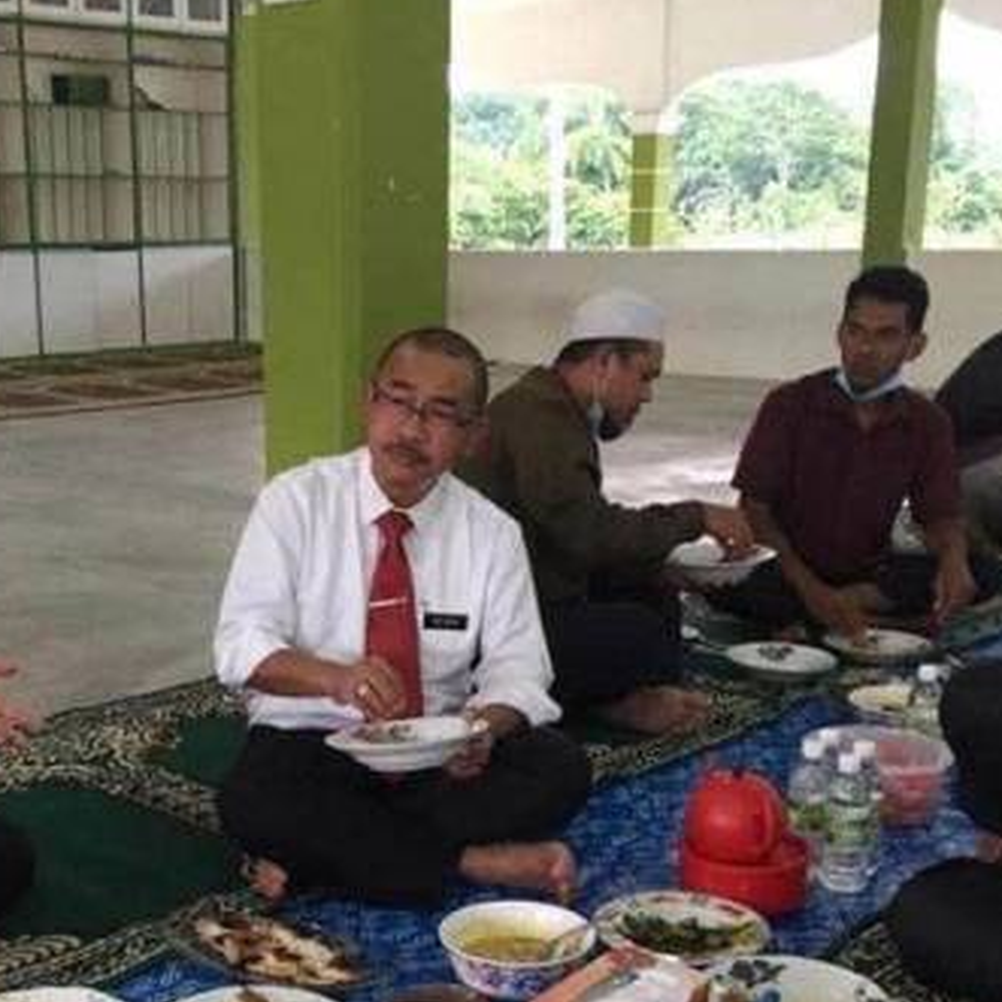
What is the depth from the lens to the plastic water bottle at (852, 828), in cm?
234.4
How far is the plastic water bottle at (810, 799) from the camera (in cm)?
247.1
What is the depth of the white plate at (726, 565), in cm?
391.6
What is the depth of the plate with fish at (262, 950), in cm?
208.2
